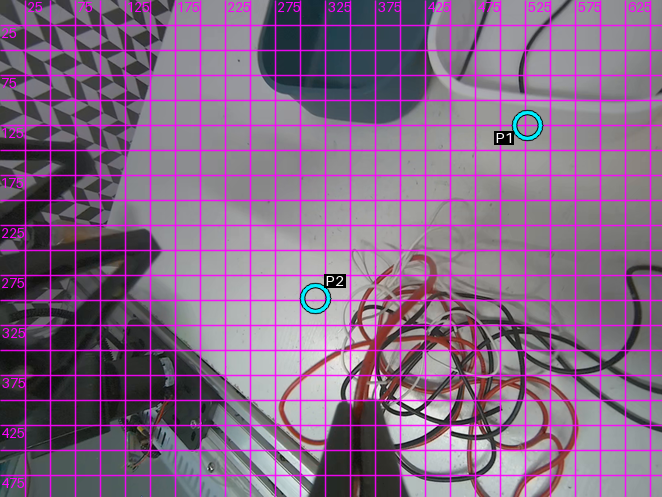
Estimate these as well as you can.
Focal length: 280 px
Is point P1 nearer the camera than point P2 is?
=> yes
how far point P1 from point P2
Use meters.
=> I get 0.226 meters.
